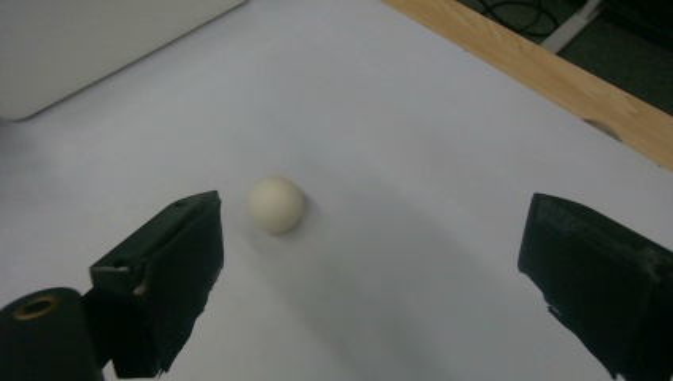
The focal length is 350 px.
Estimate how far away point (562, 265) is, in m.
0.075
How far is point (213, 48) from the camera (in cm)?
34.4
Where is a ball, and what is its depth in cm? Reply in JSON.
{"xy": [273, 205], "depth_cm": 22.7}
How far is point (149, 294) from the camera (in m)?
0.061
